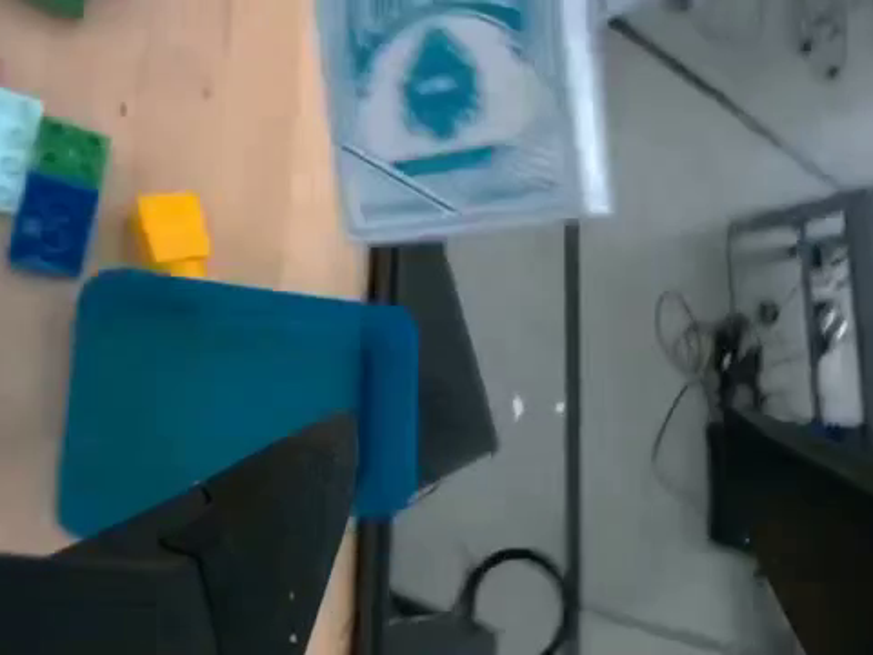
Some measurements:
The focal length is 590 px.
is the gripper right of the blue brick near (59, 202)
Yes
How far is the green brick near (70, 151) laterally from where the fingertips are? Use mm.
left 228
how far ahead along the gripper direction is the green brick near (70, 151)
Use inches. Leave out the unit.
8.9
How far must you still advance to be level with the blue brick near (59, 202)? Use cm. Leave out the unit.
20.9
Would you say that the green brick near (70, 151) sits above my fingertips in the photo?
Yes
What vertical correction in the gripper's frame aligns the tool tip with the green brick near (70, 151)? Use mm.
up 36
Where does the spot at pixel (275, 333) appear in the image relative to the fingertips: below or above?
Above
